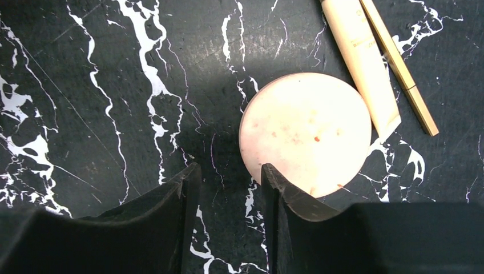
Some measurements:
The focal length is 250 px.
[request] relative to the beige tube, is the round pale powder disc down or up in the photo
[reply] Down
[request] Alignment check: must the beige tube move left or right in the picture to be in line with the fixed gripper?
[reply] Left
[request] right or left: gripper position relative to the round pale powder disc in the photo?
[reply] Left
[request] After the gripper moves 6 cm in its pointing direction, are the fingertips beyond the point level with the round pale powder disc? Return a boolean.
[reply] True
